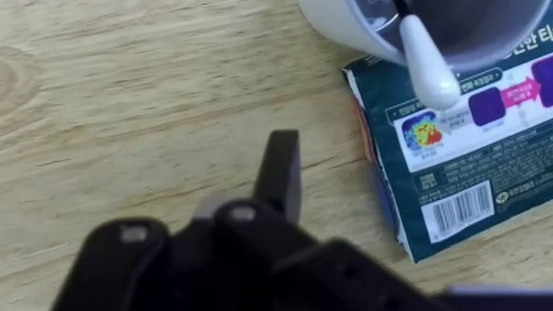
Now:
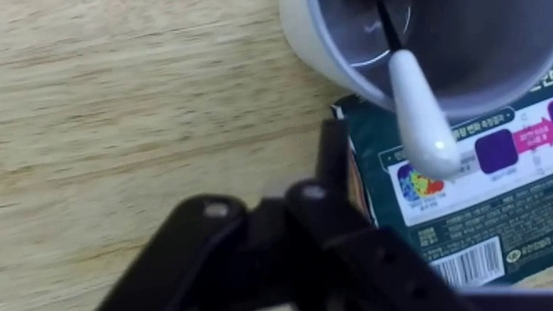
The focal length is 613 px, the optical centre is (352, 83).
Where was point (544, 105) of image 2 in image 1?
[527, 66]
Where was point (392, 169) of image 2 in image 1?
[397, 123]
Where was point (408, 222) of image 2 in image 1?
[411, 169]
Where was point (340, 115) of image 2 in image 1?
[351, 78]
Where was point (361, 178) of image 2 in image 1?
[369, 131]
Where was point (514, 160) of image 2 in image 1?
[502, 114]
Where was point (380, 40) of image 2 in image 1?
[390, 7]
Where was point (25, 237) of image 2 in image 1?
[78, 188]
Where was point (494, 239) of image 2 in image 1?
[485, 183]
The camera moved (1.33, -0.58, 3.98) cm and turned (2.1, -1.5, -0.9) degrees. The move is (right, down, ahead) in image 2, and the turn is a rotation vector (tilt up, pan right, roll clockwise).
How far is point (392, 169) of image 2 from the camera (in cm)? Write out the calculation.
Match in image 1: (397, 123)
Lens distortion: small
With the camera's turn undone = (397, 123) rotated by (-2.1, 1.5, 0.9) degrees = (413, 147)
Parallax in y = 147 - 169 = -22 px
Pixels from centre = 147 - 83 = 64 px
Depth = (focal length * move down - pixels from centre * move ahead) / parallax = (613 * (-0.58) - 64 * 3.98) / (-22) = (-355.54 - 254.72) / (-22) = -610.26 / (-22) = 27.7 cm
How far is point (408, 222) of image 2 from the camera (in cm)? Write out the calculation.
Match in image 1: (411, 169)
Lens distortion: small
With the camera's turn undone = (411, 169) rotated by (-2.1, 1.5, 0.9) degrees = (426, 193)
Parallax in y = 193 - 222 = -29 px
Pixels from centre = 193 - 83 = 110 px
Depth = (focal length * move down - pixels from centre * move ahead) / parallax = (613 * (-0.58) - 110 * 3.98) / (-29) = (-355.54 - 437.8) / (-29) = -793.34 / (-29) = 27.4 cm
